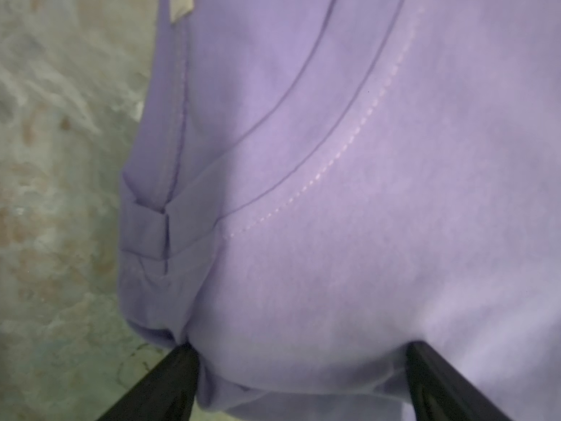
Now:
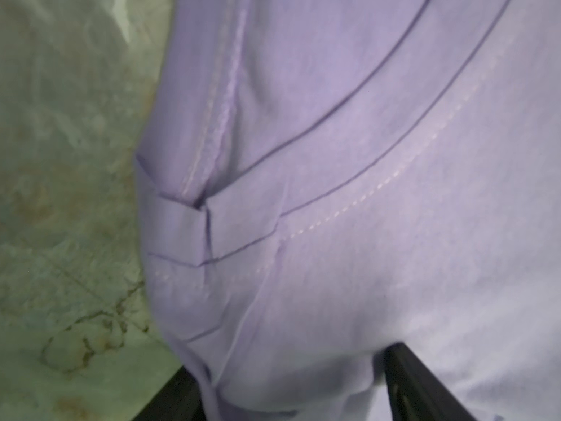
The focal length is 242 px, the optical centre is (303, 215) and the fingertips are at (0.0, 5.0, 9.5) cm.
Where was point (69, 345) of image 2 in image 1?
[134, 368]
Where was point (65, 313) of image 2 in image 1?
[129, 342]
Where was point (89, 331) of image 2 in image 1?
[146, 356]
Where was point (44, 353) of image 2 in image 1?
[119, 374]
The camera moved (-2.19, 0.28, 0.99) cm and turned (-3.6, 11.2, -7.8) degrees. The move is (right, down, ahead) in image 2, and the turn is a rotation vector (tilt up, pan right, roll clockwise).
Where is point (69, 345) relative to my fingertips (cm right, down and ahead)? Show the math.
Match in image 1: (134, 368)
Lens distortion: small, but non-square pixels can throw off triangulation
Estimated depth ≈ 9.1 cm
Right of the camera ≈ -8.8 cm
Down from the camera ≈ 4.6 cm
Offset = (right, down, depth) - fingertips = (-8.8, 4.6, 9.1) - (0.0, 5.0, 9.5) = (-8.8, -0.4, -0.4) cm
Between the fingers? no
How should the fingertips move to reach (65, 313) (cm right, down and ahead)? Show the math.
Match in image 1: (129, 342)
Lens distortion: small
Corrected for the turn = (129, 342) rotated by (3.6, -11.2, 7.8) degrees = (33, 313)
Disparity in x = 33 - 65 = -32 px
Pixels from centre = 33 - 303 = -270 px
Depth = (focal length × move right - pixels from centre × move ahead) / disparity = (242 × (-2.19) - (-270) × 0.99) / (-32) = (-529.98 - (-267.3)) / (-32) = -262.68 / (-32) = 8.2 cm
Right of the camera ≈ -8.1 cm
Down from the camera ≈ 3.1 cm
Offset = (right, down, depth) - fingertips = (-8.1, 3.1, 8.2) - (0.0, 5.0, 9.5) = (-8.1, -1.9, -1.3) cm
Between the fingers? no
